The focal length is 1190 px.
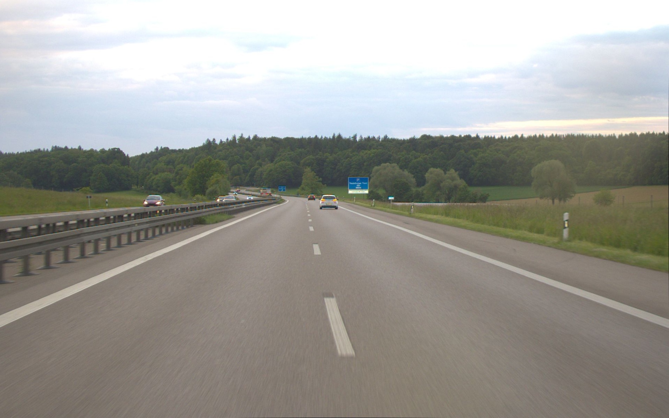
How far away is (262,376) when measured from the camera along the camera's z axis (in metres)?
9.72

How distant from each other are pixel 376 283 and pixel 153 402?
1103cm

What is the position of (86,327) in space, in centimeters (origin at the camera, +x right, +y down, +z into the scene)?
(-268, 133, 1302)

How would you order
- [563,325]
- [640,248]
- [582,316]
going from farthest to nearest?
1. [640,248]
2. [582,316]
3. [563,325]

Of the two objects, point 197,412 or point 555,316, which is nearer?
point 197,412

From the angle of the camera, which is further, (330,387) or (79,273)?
(79,273)

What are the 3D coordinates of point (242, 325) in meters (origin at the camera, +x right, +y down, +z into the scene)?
(-1.00, 1.34, 13.27)

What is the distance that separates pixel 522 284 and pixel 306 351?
9097 millimetres

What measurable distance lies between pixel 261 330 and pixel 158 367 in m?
2.79

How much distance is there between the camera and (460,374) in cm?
995

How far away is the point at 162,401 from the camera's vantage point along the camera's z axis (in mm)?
8506

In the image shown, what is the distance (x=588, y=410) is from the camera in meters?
8.33

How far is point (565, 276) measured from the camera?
72.0 ft

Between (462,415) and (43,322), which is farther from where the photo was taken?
(43,322)

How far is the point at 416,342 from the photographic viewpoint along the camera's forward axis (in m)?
12.0

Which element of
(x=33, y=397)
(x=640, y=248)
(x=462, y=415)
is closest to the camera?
(x=462, y=415)

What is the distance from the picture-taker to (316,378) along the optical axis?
969 cm

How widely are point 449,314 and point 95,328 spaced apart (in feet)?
14.5

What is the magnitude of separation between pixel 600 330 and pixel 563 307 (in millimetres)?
2776

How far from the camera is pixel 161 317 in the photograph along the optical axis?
1406 centimetres

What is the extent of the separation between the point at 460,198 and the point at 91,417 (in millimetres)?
71900

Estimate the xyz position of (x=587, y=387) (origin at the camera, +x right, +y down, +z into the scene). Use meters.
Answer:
(2.01, 1.43, 9.40)

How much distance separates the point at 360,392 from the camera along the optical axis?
29.4 feet
